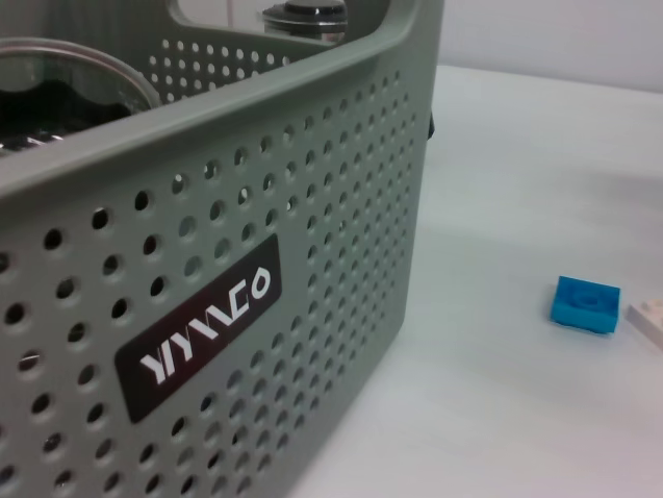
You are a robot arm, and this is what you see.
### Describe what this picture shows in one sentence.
A grey-green perforated plastic basket with a dark label stands on a white surface, holding a glass lid and other items, with a small blue block and a pale object to its right.

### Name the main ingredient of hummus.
Chickpeas

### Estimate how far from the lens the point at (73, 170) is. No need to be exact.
Approx. 0.10 m.

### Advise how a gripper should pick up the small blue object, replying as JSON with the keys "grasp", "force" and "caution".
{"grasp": "pinch two opposite sides from above", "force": "light to moderate", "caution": "avoid bumping the pale object right beside it"}

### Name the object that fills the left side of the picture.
A perforated plastic basket

